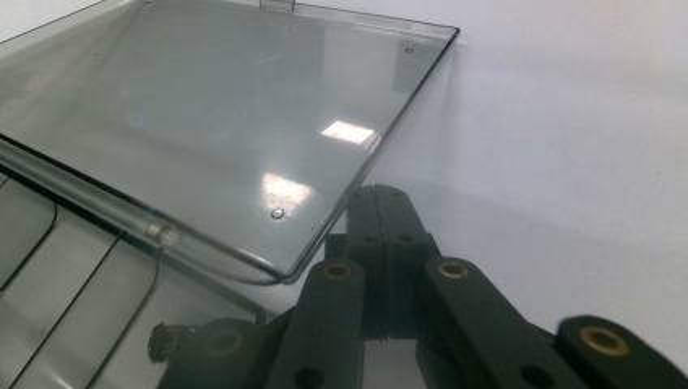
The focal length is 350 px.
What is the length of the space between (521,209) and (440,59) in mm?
70

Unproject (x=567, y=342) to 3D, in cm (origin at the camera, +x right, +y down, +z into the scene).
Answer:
(3.4, 2.3, 5.3)

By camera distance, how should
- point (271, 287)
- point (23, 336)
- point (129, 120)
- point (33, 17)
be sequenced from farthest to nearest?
point (33, 17), point (129, 120), point (23, 336), point (271, 287)

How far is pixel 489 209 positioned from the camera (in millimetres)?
113

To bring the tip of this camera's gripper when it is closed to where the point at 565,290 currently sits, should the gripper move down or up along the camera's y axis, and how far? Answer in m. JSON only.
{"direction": "down", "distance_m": 0.021}

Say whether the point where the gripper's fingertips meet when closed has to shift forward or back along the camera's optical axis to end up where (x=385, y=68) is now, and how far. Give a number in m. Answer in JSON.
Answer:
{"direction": "forward", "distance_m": 0.034}

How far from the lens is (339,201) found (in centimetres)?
9.9

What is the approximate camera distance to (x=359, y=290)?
6.4cm

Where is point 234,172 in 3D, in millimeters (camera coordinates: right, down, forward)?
(-37, -7, 119)

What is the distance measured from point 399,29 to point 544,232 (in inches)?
4.05

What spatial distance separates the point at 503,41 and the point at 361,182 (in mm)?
91

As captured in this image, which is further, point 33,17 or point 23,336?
point 33,17

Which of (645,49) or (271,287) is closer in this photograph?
(271,287)

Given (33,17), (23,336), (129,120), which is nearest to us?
(23,336)

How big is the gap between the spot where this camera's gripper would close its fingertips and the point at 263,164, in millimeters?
40

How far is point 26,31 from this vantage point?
0.209 metres

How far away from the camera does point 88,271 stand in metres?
0.128

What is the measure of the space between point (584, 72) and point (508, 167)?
5.0 cm

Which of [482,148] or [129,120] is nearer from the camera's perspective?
[482,148]

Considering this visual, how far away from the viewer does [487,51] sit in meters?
0.140

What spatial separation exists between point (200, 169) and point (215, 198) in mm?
19

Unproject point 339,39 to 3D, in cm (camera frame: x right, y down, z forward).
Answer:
(-0.2, -6.9, 15.8)

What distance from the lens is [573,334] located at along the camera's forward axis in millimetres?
54

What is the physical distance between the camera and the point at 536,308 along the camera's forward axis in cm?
9.8

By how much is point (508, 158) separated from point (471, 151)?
0.040ft

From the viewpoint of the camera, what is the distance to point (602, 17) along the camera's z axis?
0.137 meters

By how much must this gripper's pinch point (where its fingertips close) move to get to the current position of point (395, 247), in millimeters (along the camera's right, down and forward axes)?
(2, 5, -36)
